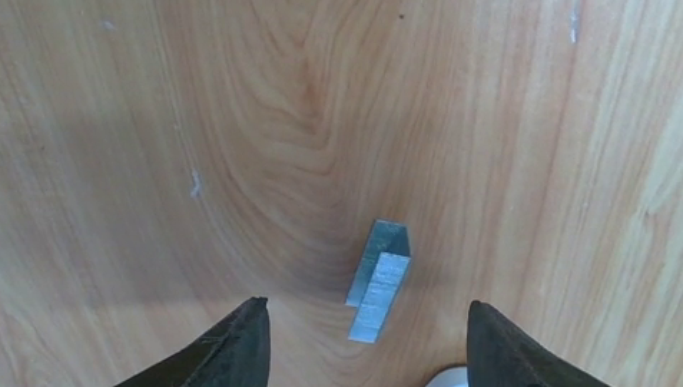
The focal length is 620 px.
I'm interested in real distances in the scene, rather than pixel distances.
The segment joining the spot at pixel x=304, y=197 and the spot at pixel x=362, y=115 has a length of 25 mm.
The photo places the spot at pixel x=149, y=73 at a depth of 127 mm.
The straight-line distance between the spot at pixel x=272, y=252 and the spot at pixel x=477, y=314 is 52 mm.
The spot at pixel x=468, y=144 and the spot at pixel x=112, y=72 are 75 mm apart.
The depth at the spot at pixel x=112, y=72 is 127 mm.
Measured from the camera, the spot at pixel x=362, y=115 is 133 mm away.
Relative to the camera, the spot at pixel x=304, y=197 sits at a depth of 144 mm.
